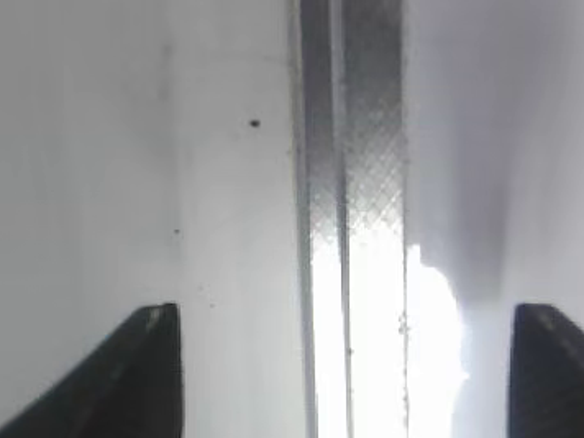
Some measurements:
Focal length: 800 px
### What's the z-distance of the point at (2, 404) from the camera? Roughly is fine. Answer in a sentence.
That's 0.16 m.

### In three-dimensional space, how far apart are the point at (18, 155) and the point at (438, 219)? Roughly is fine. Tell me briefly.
0.08 m

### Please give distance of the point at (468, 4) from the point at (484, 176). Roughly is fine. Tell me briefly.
Just about 0.03 m.

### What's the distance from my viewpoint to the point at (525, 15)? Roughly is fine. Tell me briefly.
Looks like 0.13 m.

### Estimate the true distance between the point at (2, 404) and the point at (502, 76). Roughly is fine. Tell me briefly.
~0.11 m

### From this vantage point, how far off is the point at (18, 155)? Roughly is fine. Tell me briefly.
0.14 m, roughly.

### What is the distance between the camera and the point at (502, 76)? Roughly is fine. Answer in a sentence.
I'd estimate 0.13 m.

